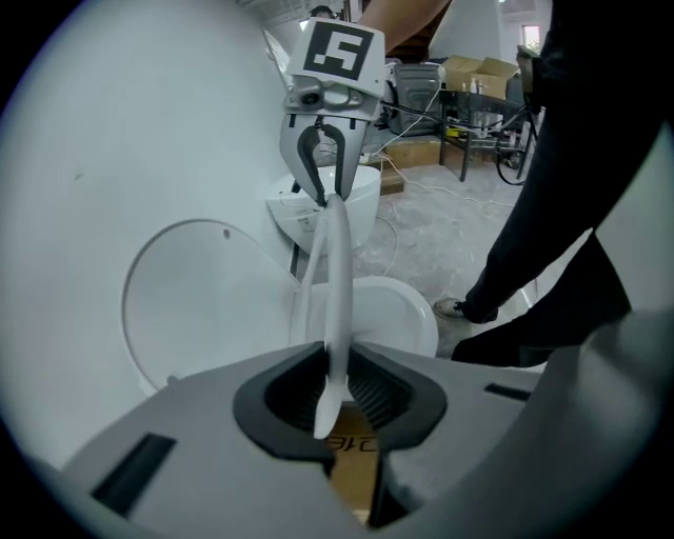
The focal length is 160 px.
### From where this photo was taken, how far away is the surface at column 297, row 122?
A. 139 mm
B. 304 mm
A.

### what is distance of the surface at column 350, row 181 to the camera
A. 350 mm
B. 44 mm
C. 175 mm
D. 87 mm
C.

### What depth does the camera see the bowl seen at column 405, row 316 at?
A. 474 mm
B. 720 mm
A.

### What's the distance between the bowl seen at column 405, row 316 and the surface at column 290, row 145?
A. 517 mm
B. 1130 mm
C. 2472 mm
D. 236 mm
A.

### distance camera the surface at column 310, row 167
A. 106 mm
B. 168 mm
B.

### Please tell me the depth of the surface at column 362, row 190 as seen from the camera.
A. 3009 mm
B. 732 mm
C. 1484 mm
B.

